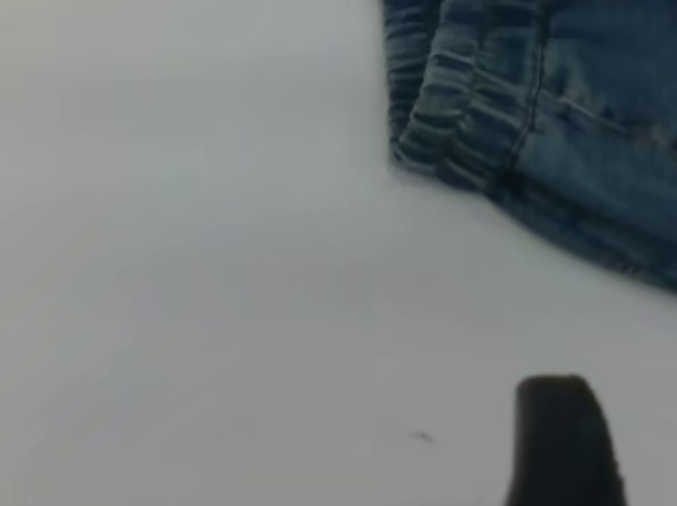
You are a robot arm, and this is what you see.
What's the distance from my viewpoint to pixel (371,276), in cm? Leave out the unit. 42.9
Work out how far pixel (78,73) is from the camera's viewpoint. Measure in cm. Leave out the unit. 44.9
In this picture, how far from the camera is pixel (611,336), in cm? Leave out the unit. 42.5
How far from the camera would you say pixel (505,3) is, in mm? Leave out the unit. 433
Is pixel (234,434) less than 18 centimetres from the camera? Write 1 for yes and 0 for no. 0
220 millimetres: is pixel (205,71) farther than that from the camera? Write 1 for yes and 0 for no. 1
